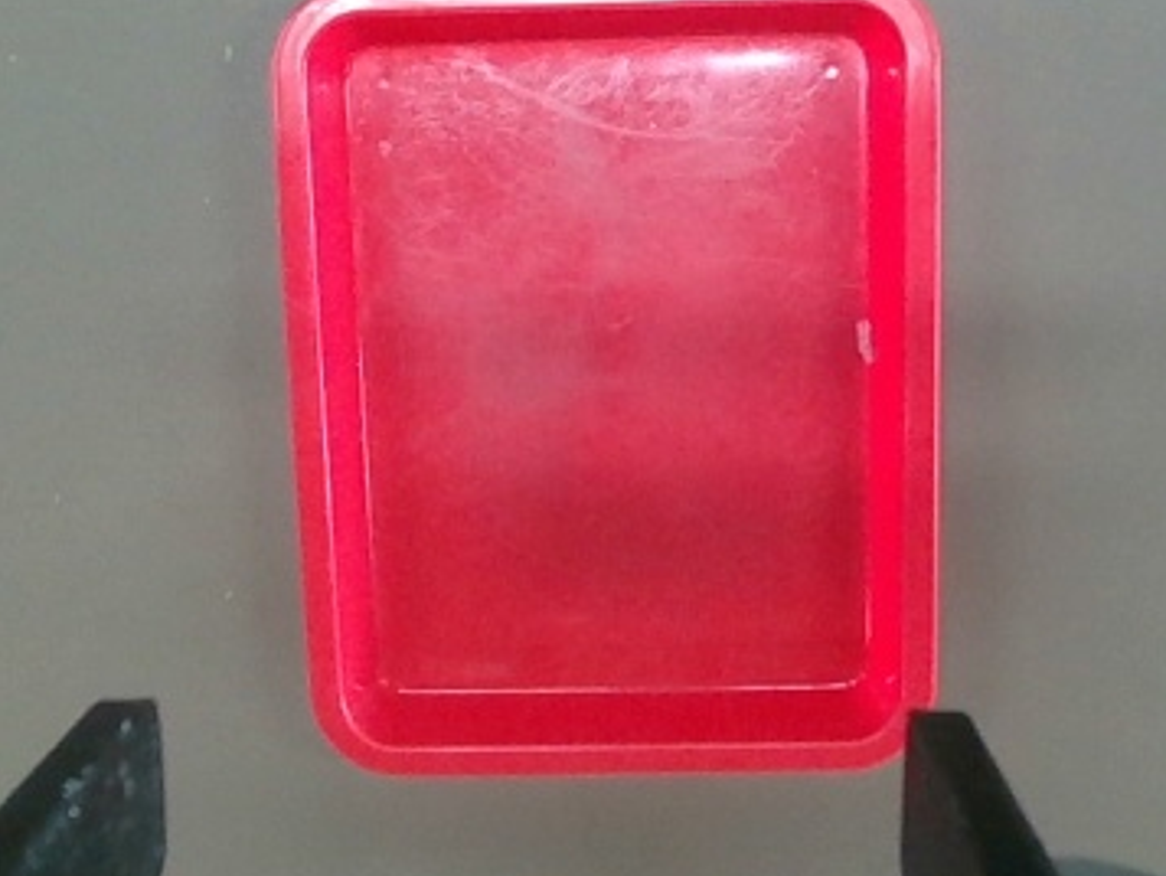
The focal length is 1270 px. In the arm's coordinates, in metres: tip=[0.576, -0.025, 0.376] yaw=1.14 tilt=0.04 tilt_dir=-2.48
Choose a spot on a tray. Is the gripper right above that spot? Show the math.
Tray: at (609, 223)
Where the gripper would land: (626, 328)
Offset right in the picture ~ -0.007 m
Offset up in the picture ~ 0.045 m
Picture right, in the arm's axes = (cos(yaw), sin(yaw)) = (cos(1.14), sin(1.14)) = (0.418, 0.909)
Picture up, in the arm's axes = (-sin(yaw), cos(yaw)) = (-0.909, 0.418)
Move = offset right * picture right + offset up * picture up = -0.007 * (0.418, 0.909) + 0.045 * (-0.909, 0.418) = (-0.044, 0.012) m
New position = tip + move = (0.576, -0.025) + (-0.044, 0.012) = (0.532, -0.013) m
Length of the move = sqrt((-0.044)**2 + 0.012**2) = 0.046 m
Lined up (within 0.02 m)? 0.046 >= 0.02, so no
